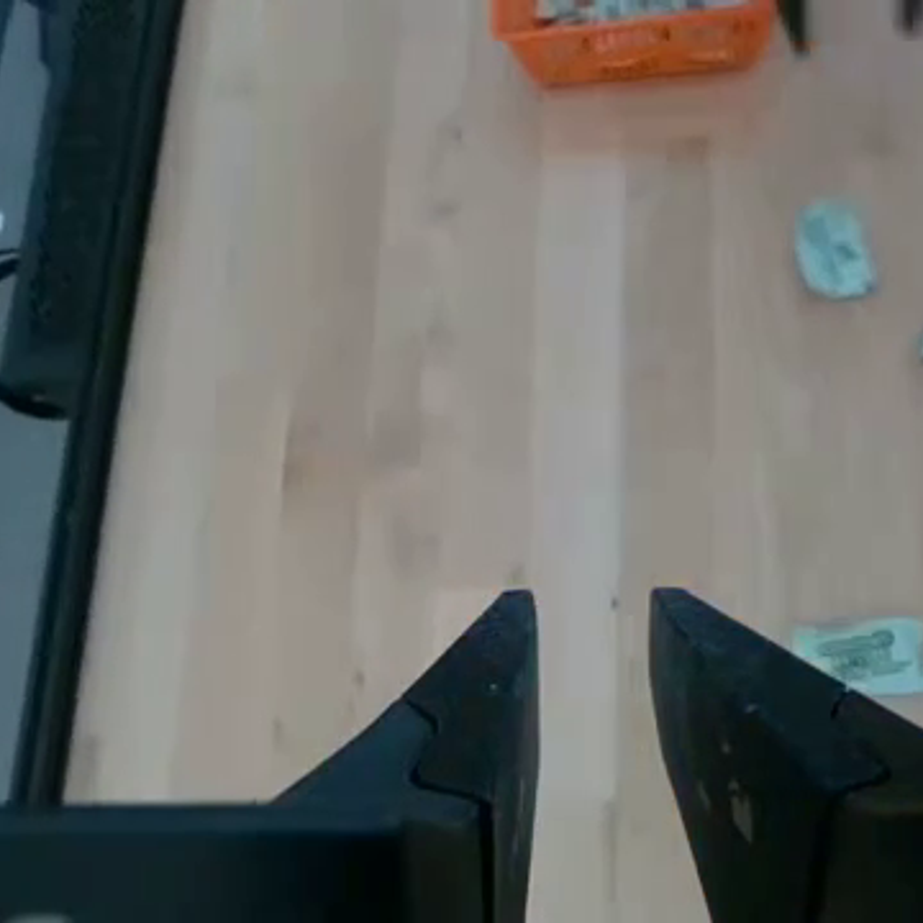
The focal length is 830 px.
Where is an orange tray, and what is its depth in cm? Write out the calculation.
Position in the image: (703, 39)
Endpoints: (506, 43), (765, 43)
Size in pixels = 765 - 506 = 259 px
Physical size: about 13.7 cm
Distance = focal length * physical size / size in pixels = 830 * 13.7 / 259 = 43.9 cm
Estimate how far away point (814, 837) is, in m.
0.061
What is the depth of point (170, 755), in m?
0.440
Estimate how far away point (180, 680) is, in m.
0.449
